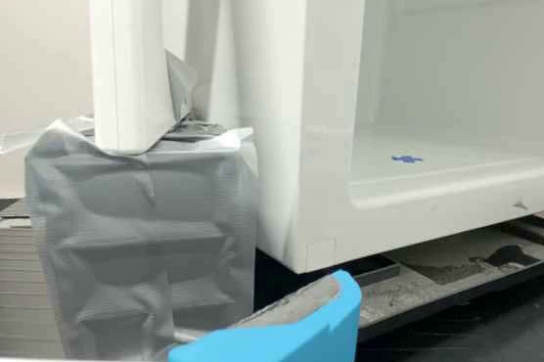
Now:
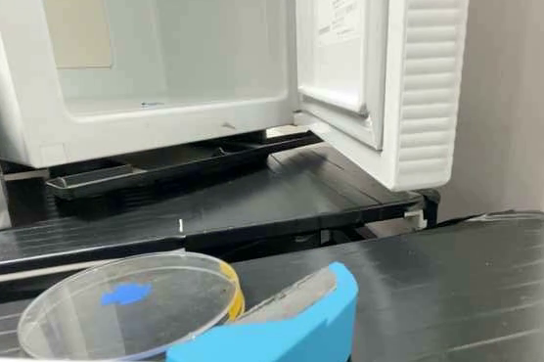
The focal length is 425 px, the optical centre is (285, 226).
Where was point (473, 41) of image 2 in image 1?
out of view
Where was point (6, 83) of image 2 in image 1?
[284, 150]
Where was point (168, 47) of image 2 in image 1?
[390, 72]
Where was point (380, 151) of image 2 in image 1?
out of view
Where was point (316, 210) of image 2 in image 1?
out of view
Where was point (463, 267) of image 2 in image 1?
out of view
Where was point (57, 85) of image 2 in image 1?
[349, 155]
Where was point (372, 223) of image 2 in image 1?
out of view
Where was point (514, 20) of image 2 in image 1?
out of view
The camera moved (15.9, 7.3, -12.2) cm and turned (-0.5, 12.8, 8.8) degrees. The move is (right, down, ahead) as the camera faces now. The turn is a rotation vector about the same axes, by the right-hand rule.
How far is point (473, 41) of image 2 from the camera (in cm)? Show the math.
In image 1: out of view, so can't triangulate
Estimated depth ≈ 34.5 cm
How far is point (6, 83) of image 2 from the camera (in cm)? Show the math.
In image 1: (284, 150)
Lens distortion: small
Corrected for the turn = (284, 150) rotated by (0.5, -12.8, -8.8) degrees = (175, 152)
Disparity in x = 175 - 6 = 169 px
Pixels from centre = 175 - 285 = -110 px
Depth = (focal length * move right - pixels from centre * move ahead) / disparity = (425 * 15.9 - (-110) * (-12.2)) / 169 = (6757.5 - 1342) / 169 = 5415.5 / 169 = 32.0 cm
